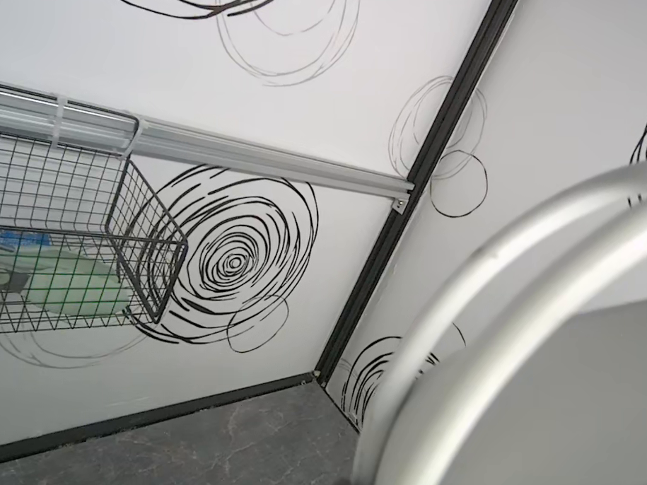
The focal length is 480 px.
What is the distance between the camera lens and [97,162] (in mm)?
518

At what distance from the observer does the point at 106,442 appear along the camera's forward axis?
69.4cm

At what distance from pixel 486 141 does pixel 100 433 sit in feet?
2.419

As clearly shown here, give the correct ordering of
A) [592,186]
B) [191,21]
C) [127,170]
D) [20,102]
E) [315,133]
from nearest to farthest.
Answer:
[592,186], [20,102], [191,21], [127,170], [315,133]

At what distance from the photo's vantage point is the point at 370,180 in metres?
0.789

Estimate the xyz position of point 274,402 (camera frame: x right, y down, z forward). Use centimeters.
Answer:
(-8.4, 27.3, 89.0)

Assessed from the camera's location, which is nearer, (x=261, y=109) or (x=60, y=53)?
(x=60, y=53)

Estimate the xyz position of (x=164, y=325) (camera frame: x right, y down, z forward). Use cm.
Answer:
(-23.2, 11.4, 73.5)

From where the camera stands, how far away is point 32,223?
1.688 ft

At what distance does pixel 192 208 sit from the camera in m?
0.657

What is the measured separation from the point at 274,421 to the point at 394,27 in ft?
2.094

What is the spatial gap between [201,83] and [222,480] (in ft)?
1.692

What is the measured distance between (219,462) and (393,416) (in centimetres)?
72.8

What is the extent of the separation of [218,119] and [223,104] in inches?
0.74

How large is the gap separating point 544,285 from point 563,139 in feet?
2.463

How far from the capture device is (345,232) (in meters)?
0.866

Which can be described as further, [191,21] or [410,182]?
[410,182]

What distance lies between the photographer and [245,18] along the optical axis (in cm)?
54.8

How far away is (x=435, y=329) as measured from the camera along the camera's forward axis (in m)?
0.087

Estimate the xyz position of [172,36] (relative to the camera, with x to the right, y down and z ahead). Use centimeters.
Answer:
(-15.7, -20.5, 51.5)

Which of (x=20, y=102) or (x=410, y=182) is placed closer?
(x=20, y=102)

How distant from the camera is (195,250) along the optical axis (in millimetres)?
697

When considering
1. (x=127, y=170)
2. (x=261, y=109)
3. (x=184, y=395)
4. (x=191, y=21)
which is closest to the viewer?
(x=191, y=21)
